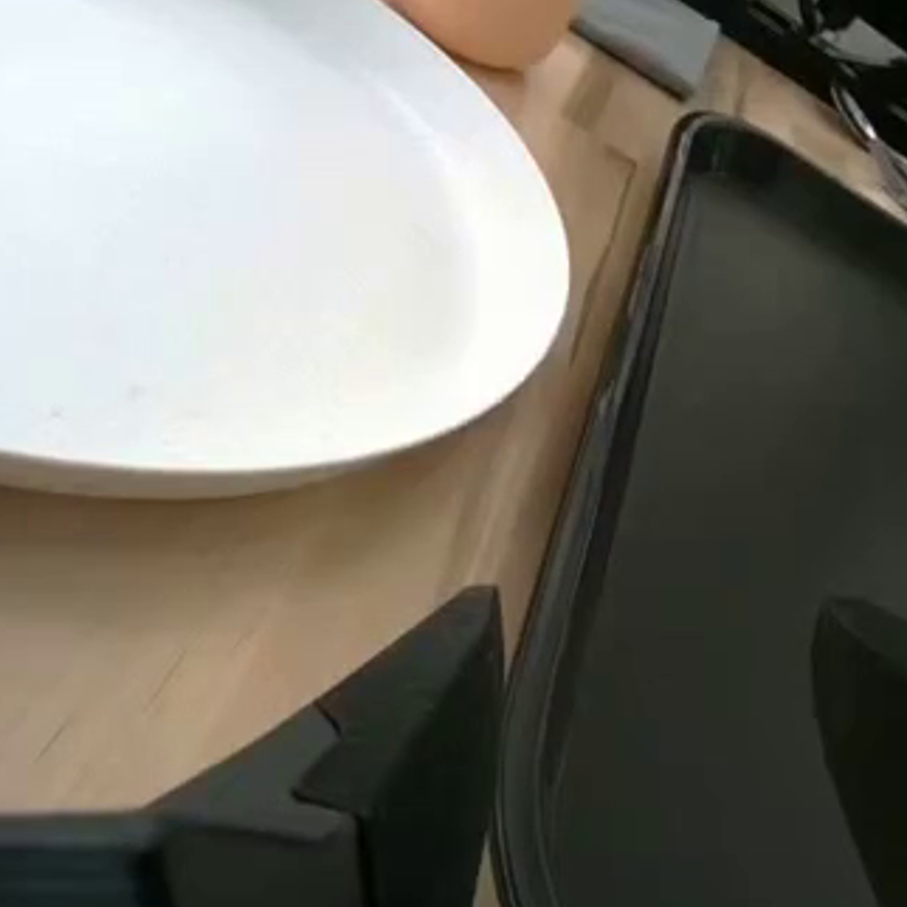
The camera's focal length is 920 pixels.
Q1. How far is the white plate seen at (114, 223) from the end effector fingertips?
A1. 163 millimeters.

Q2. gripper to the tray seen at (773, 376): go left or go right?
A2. My answer: right.

